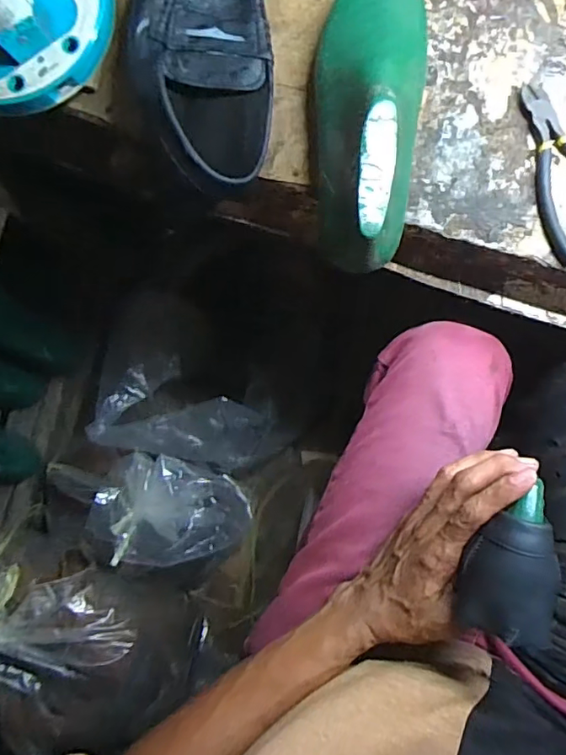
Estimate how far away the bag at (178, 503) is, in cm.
71.1
